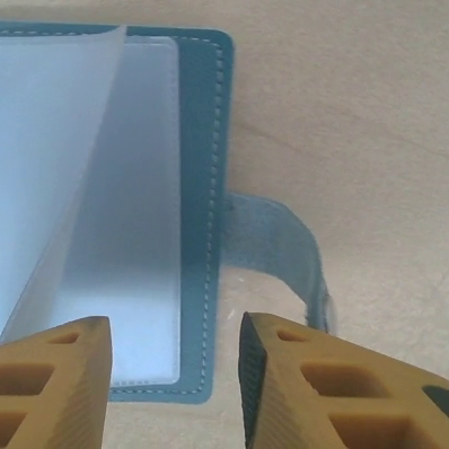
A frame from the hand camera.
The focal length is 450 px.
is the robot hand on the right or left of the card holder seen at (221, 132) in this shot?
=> Left.
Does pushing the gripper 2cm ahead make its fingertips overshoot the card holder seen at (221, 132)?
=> No.
